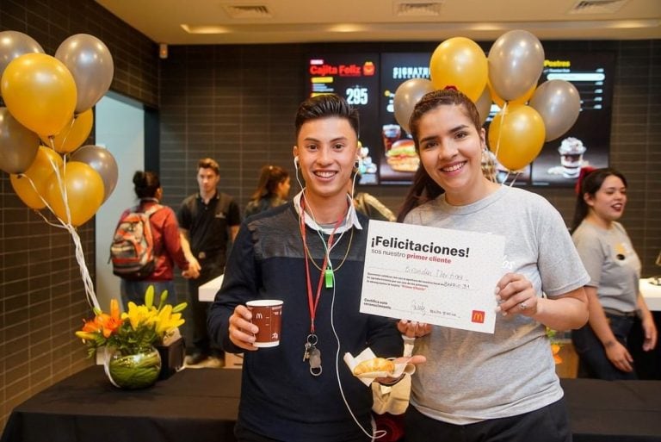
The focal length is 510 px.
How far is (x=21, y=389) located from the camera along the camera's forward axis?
3.48 metres

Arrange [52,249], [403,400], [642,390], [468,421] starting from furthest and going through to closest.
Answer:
1. [52,249]
2. [642,390]
3. [403,400]
4. [468,421]

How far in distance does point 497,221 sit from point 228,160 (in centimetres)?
457

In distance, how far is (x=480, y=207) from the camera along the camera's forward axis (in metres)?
1.29

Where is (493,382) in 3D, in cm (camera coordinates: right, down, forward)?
(39, 38, 121)

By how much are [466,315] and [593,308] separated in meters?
1.48

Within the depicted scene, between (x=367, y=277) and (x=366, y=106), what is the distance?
414 centimetres

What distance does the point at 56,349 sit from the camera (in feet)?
12.8

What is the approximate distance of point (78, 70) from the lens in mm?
2266

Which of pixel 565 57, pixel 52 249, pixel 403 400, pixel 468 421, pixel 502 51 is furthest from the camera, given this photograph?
pixel 565 57

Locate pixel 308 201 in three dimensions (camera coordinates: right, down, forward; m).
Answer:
(-0.06, -0.06, 1.44)

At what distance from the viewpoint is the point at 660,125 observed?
516cm

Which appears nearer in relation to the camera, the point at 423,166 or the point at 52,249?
the point at 423,166

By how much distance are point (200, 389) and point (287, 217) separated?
94 cm

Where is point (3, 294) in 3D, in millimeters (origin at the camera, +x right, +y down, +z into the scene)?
(-2090, 467, 3271)

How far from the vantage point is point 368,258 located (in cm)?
130

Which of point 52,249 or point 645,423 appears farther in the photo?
point 52,249

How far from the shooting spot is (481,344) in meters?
1.25

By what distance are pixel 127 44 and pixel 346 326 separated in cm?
444

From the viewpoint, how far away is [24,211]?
11.4ft

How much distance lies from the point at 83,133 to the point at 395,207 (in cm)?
340

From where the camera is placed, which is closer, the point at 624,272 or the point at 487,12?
the point at 624,272

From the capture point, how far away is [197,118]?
5.53 meters
